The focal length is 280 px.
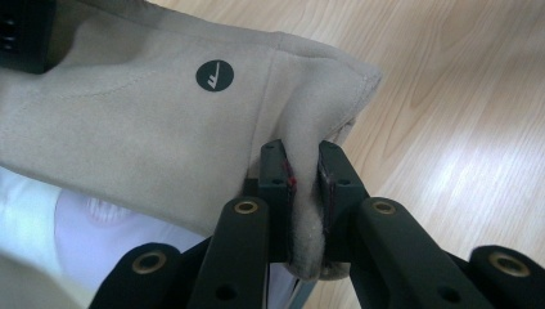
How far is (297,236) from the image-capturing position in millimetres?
83

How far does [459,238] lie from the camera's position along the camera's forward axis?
0.629 ft

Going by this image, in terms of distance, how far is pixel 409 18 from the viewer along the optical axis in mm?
247

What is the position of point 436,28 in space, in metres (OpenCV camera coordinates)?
(0.142, -0.109, 0.240)

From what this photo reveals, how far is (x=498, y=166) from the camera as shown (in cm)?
20.0

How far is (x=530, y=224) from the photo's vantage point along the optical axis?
0.612 ft

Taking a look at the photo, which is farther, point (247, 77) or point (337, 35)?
point (337, 35)

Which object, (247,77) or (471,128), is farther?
(471,128)

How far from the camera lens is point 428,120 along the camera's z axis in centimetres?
21.9

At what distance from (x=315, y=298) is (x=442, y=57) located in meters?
0.217

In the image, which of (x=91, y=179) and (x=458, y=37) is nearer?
(x=91, y=179)

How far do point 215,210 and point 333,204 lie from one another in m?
0.077

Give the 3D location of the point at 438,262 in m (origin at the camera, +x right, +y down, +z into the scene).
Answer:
(0.032, 0.021, 0.054)

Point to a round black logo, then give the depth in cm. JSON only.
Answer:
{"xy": [214, 76], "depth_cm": 16.6}

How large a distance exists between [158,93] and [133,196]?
0.062 m

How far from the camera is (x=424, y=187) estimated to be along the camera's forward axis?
20.5 centimetres

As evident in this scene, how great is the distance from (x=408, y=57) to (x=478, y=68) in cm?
5.4

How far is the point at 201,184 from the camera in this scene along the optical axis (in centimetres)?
14.3
